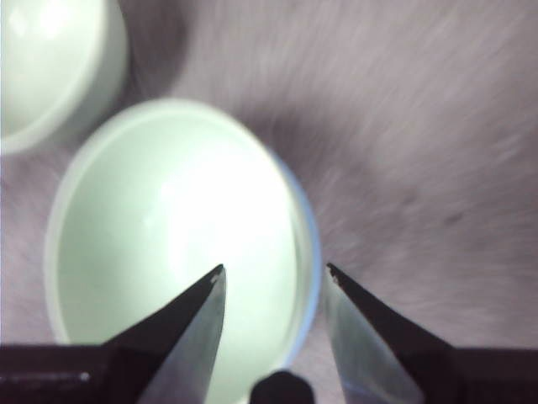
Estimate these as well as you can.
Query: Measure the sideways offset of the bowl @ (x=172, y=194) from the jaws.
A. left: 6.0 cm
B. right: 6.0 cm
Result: A
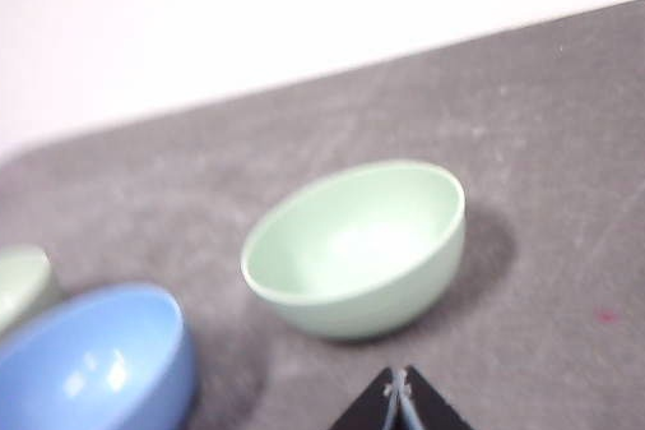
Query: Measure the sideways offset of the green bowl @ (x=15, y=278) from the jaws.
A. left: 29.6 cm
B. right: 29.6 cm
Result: A
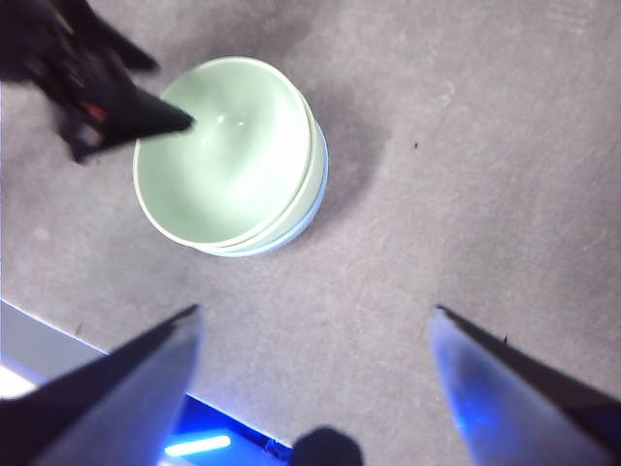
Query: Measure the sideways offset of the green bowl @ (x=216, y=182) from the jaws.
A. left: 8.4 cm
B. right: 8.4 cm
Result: A
